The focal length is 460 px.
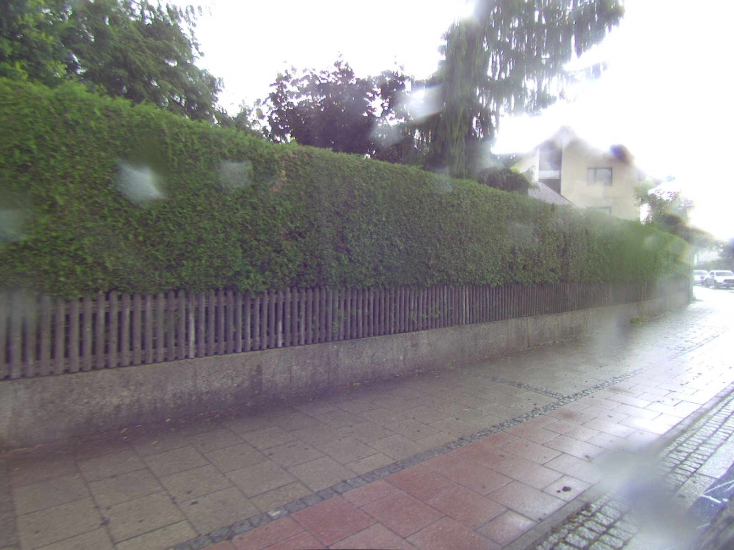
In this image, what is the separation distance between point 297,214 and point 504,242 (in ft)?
12.8

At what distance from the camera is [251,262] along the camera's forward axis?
4266 millimetres

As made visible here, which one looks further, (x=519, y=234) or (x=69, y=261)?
(x=519, y=234)

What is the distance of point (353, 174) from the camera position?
5097mm

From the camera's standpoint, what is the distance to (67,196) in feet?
10.6

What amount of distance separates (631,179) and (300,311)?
122ft

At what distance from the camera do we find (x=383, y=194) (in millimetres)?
5341

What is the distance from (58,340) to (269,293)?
1798mm

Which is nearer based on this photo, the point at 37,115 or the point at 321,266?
the point at 37,115

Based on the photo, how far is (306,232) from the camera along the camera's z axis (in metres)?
4.66

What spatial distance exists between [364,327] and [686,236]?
2075 centimetres

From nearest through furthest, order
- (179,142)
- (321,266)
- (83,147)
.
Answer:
(83,147) < (179,142) < (321,266)

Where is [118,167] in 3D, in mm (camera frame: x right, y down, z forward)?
(-1945, -806, 3476)

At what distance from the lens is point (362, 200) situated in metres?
5.16

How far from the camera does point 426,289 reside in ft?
19.9

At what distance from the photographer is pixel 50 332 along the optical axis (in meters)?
3.24

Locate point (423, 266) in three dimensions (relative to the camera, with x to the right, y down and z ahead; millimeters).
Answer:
(725, -113, 5876)

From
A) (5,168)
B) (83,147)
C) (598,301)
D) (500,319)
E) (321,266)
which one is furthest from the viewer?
(598,301)

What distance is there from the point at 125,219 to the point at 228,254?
0.89 meters

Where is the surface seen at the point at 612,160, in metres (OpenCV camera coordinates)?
(18.55, -8.39, 35.17)

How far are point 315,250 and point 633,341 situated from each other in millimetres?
6847

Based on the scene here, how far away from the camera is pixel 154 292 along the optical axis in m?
3.74

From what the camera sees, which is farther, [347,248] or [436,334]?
[436,334]
